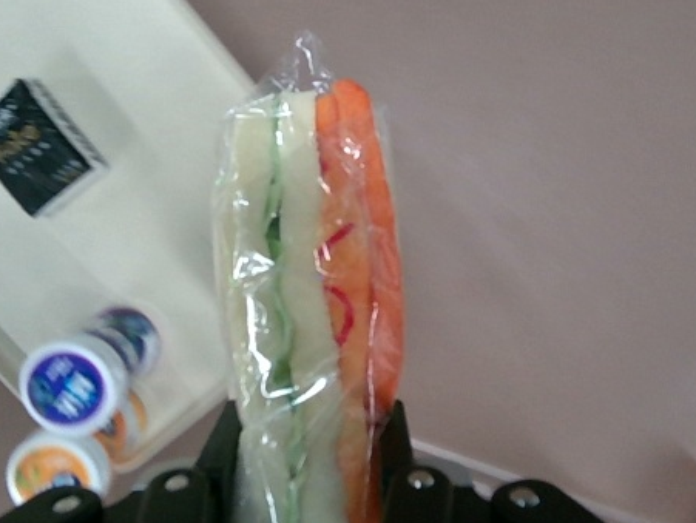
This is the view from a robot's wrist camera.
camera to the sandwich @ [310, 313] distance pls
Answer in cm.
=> 14.9 cm
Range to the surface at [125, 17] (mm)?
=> 380 mm
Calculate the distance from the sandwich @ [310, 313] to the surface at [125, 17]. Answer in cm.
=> 32.0 cm
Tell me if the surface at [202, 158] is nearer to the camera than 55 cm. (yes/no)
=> Yes
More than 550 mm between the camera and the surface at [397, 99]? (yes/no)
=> No
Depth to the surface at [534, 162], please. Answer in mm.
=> 395 mm
